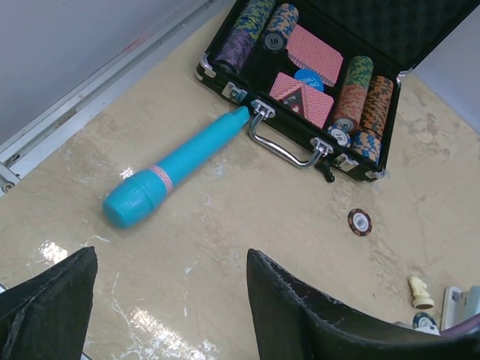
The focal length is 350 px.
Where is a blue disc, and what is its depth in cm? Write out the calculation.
Position in the image: (306, 75)
Edge pixels: (296, 71), (323, 84)
Apparent span = √((323 - 296)² + (84 - 71)²) = 30 px
Physical span ≈ 4.4 cm
Depth = focal length × physical span / apparent span = 350 × 4.4 / 30 = 51.3 cm
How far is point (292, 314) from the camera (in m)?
0.086
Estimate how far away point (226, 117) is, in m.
0.440
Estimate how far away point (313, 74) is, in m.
0.515
